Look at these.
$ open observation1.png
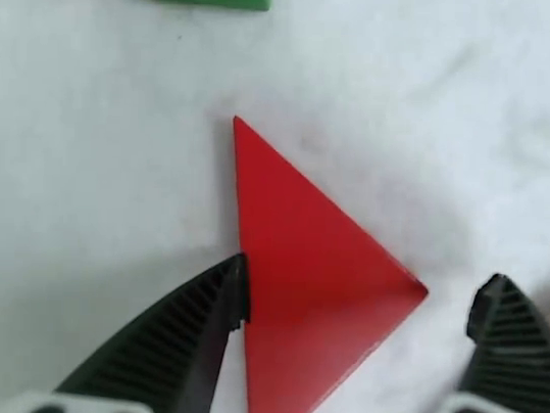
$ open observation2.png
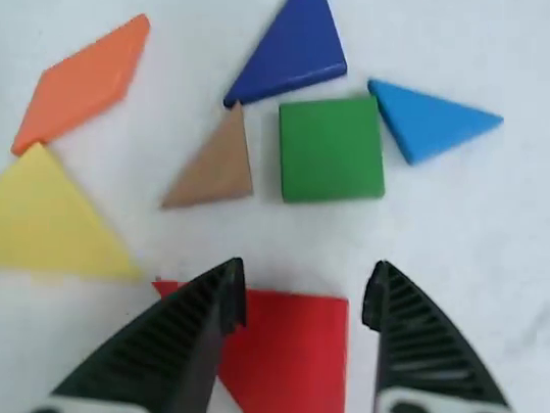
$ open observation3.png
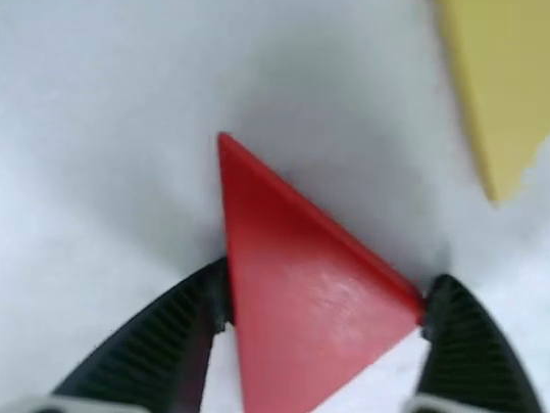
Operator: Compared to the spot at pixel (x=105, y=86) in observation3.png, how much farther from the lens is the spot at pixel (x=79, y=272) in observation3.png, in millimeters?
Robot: 27 millimetres
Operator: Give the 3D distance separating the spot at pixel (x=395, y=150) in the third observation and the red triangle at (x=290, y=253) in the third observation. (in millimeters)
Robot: 37 millimetres
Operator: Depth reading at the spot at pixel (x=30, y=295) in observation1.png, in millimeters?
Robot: 135 millimetres
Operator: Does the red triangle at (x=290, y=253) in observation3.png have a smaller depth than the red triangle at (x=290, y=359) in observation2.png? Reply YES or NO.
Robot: YES
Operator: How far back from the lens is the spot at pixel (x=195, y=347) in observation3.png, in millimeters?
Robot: 102 millimetres
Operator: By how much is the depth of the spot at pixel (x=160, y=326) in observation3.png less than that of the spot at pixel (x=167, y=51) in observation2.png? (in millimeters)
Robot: 90 millimetres
